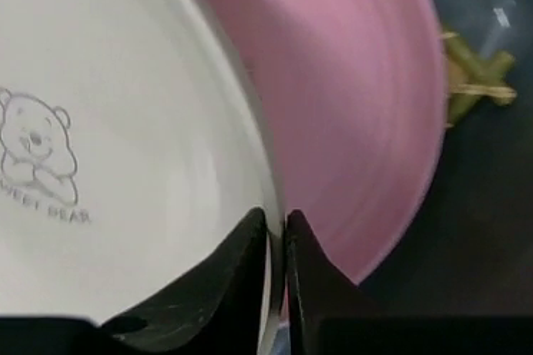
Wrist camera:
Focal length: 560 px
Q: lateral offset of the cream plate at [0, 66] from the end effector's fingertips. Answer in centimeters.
Something like 8.4 centimeters left.
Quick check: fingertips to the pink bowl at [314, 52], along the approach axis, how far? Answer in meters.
0.101 meters or so.
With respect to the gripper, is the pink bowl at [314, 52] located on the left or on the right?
Right, that's it.
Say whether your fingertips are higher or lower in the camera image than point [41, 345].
The fingertips are higher in the camera image.
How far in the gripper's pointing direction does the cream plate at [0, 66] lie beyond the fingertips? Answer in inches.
The cream plate at [0, 66] is 1.8 inches ahead.
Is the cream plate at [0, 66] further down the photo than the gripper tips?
No.
